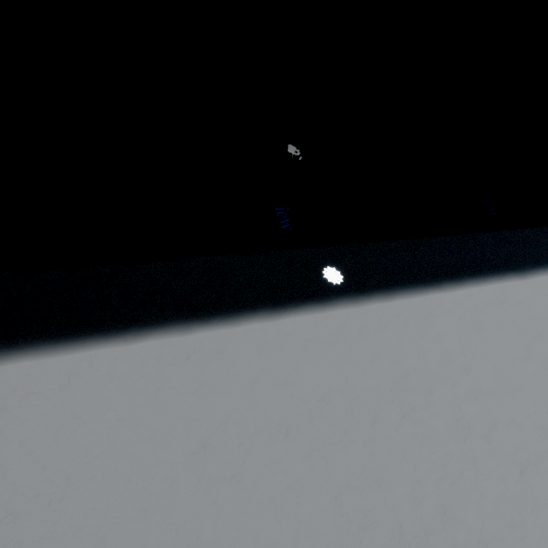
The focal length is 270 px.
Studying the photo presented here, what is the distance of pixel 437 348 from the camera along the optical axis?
2.11m

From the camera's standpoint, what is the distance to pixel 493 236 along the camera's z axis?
9.73 ft

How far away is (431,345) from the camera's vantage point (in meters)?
2.11

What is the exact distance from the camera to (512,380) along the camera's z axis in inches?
82.5

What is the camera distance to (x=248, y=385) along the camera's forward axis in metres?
1.71

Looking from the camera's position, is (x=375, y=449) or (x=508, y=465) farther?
(x=508, y=465)

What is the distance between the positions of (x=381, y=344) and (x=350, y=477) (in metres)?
0.87

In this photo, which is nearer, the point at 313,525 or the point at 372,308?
the point at 313,525

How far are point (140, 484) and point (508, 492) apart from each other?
84.9 inches

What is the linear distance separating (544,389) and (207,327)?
8.55 feet

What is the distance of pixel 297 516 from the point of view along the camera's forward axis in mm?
1430

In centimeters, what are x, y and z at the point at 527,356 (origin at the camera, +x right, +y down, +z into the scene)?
(207, 68, 224)

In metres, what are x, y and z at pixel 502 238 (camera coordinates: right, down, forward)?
(2.47, -0.38, 2.97)

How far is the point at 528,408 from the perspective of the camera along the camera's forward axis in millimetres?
2000

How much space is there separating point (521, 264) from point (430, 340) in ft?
5.31

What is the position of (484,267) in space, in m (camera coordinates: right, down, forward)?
(2.05, -0.06, 2.68)

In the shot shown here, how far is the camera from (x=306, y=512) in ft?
4.74

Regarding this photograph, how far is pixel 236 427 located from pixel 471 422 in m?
1.58

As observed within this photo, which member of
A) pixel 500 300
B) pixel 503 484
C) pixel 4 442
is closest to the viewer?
pixel 4 442

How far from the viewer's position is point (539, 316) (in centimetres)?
249

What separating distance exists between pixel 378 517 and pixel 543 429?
1426mm

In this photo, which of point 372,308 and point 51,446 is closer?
point 51,446

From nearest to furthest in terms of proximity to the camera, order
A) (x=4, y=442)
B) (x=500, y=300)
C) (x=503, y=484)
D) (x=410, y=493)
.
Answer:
(x=4, y=442), (x=410, y=493), (x=503, y=484), (x=500, y=300)
